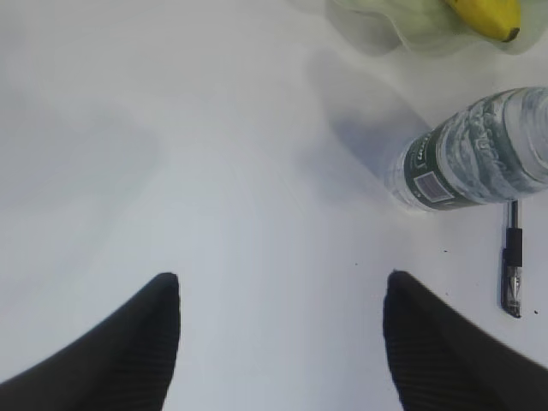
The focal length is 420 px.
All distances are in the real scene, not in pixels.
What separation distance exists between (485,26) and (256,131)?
0.618 ft

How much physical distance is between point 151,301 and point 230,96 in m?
0.26

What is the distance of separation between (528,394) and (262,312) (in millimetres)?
260

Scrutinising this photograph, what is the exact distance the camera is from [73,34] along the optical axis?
0.33 meters

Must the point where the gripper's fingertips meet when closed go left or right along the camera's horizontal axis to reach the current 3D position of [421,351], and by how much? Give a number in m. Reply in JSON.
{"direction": "right", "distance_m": 0.030}

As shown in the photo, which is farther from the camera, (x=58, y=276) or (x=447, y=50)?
(x=447, y=50)

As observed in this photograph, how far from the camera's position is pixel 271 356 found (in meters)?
0.31

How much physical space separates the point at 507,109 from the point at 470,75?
0.16 metres

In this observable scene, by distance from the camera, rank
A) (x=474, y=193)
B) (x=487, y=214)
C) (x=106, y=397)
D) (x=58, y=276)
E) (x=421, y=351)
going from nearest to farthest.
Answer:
(x=106, y=397) < (x=421, y=351) < (x=474, y=193) < (x=58, y=276) < (x=487, y=214)

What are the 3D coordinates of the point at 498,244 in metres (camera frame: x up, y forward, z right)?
(-0.041, 0.336, 0.178)

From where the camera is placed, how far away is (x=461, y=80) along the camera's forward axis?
35.1cm

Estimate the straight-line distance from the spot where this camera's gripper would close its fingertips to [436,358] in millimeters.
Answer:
46

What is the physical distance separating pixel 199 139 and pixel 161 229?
0.244ft

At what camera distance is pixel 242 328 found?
0.31 meters

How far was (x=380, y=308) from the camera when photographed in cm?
32.1

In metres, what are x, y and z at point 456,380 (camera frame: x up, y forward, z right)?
(-0.034, 0.077, 0.033)

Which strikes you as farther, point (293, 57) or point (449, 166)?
point (293, 57)

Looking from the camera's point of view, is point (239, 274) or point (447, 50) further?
point (447, 50)

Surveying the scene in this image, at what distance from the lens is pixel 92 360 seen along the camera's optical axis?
76 mm

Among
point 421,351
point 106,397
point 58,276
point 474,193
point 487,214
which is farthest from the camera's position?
point 487,214

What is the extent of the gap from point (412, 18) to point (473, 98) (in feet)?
0.27

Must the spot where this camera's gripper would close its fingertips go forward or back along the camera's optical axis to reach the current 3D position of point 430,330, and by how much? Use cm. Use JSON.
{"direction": "back", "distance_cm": 3.2}

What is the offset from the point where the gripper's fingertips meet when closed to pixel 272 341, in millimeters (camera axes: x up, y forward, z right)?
(-78, 191, -3)

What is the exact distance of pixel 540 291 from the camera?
0.33 metres

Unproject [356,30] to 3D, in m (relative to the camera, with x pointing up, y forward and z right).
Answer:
(0.133, 0.348, 0.068)

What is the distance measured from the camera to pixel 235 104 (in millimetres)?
332

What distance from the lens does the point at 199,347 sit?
1.005 ft
